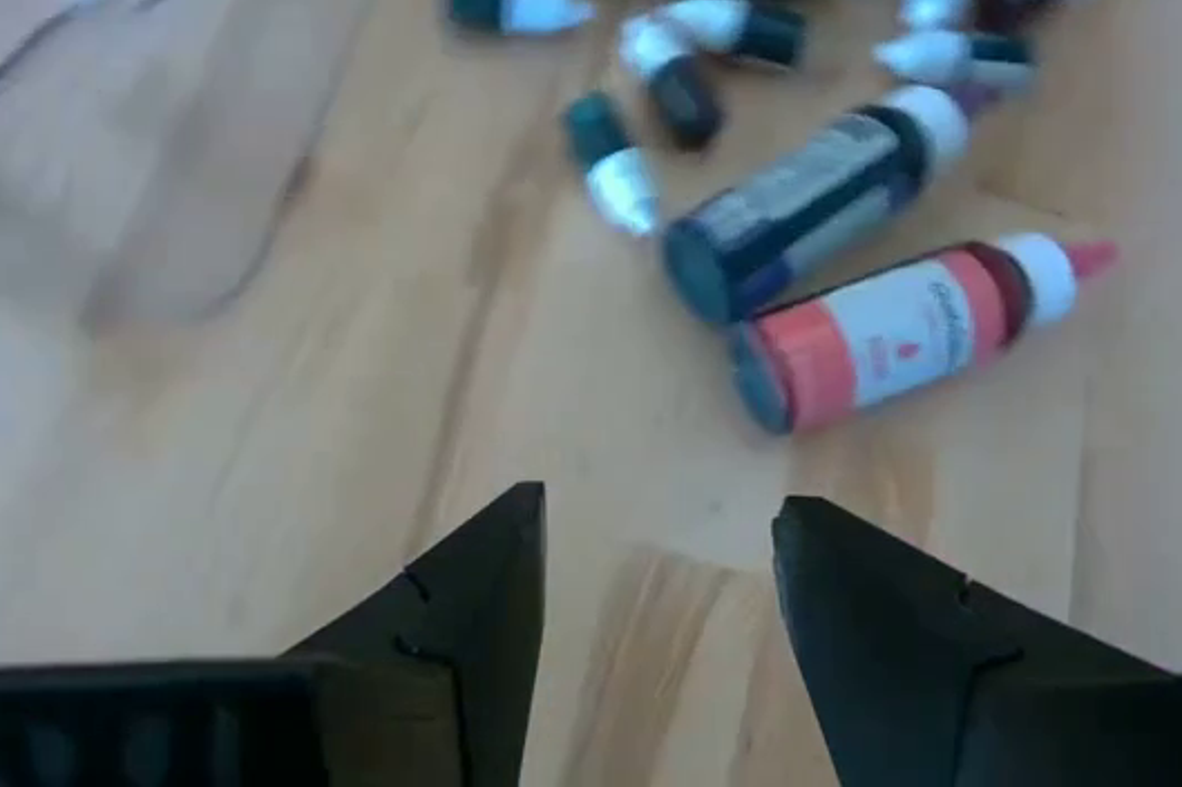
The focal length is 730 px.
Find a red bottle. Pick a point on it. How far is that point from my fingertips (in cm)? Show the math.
Where the fingertips would meet: pixel (669, 518), depth ≈ 11.0 cm
Red bottle: pixel (899, 336), depth ≈ 19.3 cm
Forward = object depth - fingertip depth = 19.3 - 11.0 = 8.3 cm
Right of the fingertips ≈ 6.9 cm
Down from the fingertips ≈ -3.4 cm
Straight-line distance = √(forward² + right² + down²) = √(8.3² + 6.9² + (-3.4)²) = 11.3 cm
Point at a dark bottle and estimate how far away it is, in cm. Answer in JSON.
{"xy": [809, 206], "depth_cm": 20.0}
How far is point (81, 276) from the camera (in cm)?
22.1
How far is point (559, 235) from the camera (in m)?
0.231
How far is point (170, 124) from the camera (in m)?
0.236
